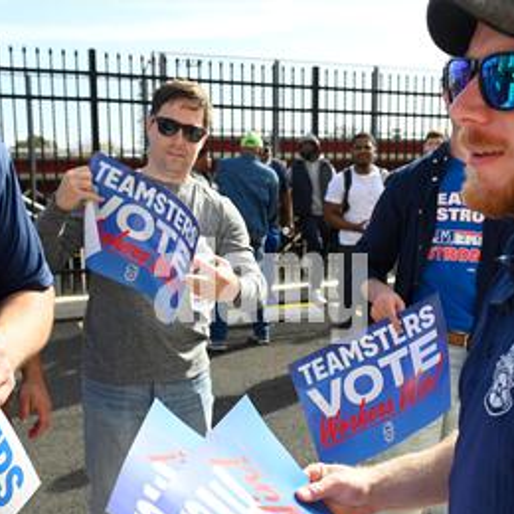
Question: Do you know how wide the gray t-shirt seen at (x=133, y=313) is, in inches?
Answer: 22.0 in.

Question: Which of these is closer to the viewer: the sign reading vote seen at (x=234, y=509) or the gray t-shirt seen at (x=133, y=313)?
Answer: The sign reading vote.

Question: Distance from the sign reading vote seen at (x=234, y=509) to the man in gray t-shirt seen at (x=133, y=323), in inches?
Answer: 45.0 in.

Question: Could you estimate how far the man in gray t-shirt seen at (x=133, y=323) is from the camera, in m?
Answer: 2.941 m.

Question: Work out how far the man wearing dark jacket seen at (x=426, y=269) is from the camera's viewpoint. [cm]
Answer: 324.5 cm.

